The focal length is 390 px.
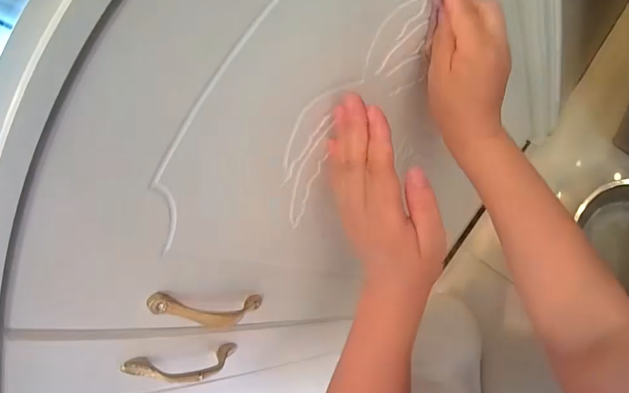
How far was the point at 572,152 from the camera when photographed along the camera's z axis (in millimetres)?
707

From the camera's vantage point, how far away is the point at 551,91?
0.581m

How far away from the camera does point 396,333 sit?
306 millimetres

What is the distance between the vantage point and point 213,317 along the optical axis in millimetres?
286

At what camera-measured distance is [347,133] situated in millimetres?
268

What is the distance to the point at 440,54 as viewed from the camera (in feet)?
0.924

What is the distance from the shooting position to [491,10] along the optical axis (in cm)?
26.4

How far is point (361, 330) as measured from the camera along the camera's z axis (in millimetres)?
318

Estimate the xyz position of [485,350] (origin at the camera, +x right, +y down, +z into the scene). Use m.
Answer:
(0.351, 0.325, 0.725)

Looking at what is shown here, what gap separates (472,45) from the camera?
0.264 metres
